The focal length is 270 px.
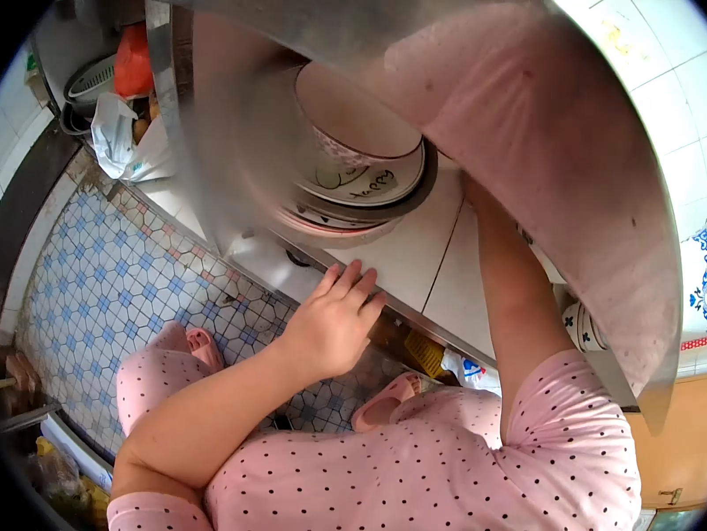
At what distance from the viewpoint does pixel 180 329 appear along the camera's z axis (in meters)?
0.423

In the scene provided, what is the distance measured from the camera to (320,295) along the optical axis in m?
0.306

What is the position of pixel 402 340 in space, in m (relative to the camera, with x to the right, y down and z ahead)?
(0.103, 0.159, 0.559)

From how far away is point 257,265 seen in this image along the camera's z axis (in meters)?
0.621

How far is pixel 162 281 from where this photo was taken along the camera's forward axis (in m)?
0.621

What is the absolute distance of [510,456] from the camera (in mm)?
148

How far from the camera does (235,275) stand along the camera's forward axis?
2.327 ft

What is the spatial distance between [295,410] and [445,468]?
595mm

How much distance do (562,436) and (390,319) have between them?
416 mm

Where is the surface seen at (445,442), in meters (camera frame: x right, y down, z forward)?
(0.088, 0.177, 0.218)

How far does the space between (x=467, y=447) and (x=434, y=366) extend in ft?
1.262

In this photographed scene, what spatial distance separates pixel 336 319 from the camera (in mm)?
280

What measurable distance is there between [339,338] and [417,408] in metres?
0.340

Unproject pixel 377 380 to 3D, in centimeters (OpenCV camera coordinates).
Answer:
(6.9, 35.5, 78.9)

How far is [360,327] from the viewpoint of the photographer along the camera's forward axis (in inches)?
11.52

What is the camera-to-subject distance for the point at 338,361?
0.266m
